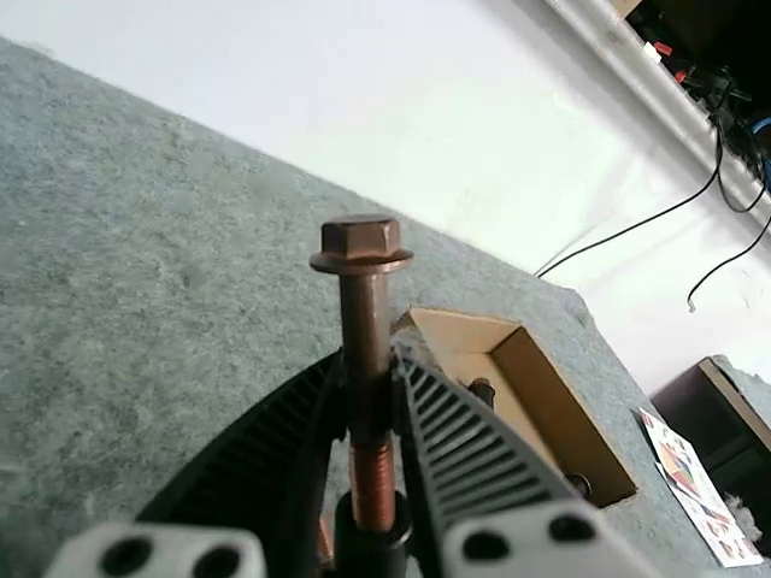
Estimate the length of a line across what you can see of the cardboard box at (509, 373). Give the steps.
Physical span ~ 18.3 cm
Edges: (436, 310), (629, 476)
Span in pixels = sqrt((629 - 436)**2 + (476 - 310)**2) = 255 px
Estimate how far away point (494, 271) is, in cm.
64.1
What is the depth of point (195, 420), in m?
0.241
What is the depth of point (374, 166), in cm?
52.7
